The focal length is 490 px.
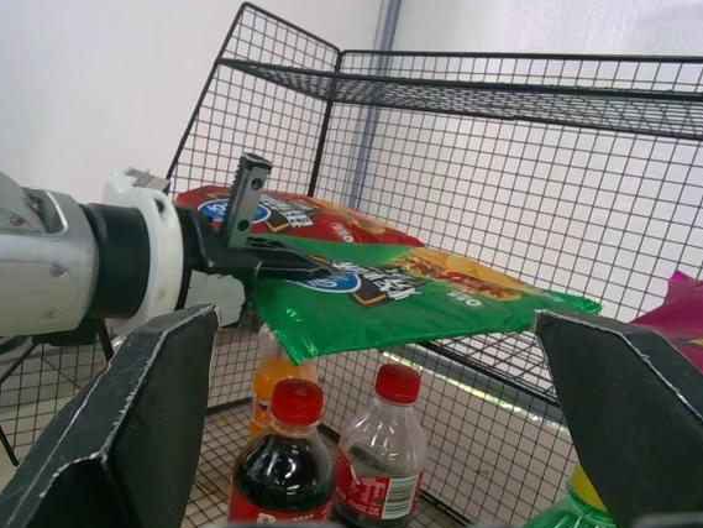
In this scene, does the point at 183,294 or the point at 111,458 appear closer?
the point at 111,458

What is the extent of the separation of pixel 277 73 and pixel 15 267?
10.23 inches

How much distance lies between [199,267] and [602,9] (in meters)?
0.670

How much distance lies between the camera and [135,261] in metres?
0.189

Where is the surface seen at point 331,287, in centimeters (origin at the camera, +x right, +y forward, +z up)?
(-1.0, 23.9, -1.2)

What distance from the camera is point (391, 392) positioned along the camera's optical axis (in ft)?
1.054

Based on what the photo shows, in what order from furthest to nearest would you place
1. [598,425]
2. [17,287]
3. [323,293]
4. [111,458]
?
1. [323,293]
2. [17,287]
3. [598,425]
4. [111,458]

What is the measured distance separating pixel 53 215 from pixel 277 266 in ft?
0.319

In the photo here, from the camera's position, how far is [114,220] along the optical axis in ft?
0.624

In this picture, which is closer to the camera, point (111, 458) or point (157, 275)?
point (111, 458)

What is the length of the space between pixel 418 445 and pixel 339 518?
77 millimetres

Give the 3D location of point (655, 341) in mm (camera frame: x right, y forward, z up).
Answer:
(47, 75, -12)

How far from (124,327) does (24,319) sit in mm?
41

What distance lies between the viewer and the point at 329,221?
13.81 inches

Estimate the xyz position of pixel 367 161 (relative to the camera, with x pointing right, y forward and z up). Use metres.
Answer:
(0.027, 0.834, 0.174)

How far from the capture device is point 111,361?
70 mm

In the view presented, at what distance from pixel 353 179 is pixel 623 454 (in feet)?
2.583

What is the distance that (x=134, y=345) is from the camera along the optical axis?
7.4cm

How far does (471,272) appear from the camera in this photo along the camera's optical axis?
32.1 cm

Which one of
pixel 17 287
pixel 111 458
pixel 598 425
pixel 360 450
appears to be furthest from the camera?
pixel 360 450

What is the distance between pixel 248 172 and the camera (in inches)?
8.24

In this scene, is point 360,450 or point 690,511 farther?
point 360,450

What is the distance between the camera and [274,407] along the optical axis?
0.274 meters
